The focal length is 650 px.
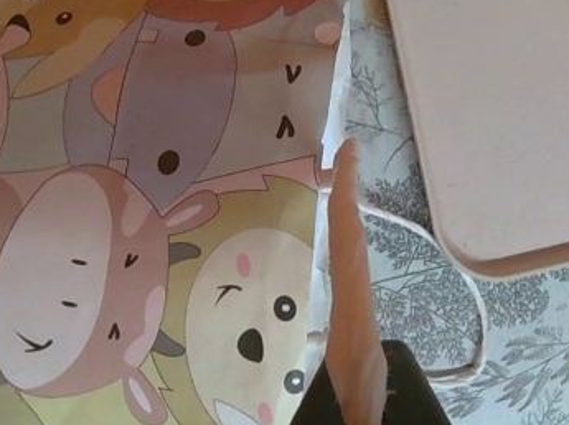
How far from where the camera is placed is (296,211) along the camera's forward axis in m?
0.166

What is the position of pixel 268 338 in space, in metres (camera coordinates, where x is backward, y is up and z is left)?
(-0.164, -0.031, 0.004)

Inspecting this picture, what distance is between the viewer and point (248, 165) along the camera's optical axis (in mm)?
169

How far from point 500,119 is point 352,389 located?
29.5 centimetres

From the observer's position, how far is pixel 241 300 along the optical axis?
16.6 cm

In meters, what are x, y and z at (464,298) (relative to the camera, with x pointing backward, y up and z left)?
(-0.342, -0.046, -0.096)

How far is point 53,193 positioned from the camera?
0.174 meters

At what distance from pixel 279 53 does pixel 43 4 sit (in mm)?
72

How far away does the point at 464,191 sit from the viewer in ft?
1.111

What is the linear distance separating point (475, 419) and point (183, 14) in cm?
26.6

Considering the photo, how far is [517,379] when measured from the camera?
34.4 cm

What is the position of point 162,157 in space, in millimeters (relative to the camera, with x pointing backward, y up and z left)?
(-173, 15, 32)

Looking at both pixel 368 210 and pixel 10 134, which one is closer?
pixel 10 134

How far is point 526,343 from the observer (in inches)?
13.57

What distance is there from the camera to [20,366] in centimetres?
17.3

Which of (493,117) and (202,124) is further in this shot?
(493,117)

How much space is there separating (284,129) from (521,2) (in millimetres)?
237

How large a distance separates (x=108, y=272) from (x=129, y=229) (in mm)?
12

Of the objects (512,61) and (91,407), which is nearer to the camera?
(91,407)

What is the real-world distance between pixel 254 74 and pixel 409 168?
18.3 cm

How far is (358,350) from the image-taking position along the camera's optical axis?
8.5cm
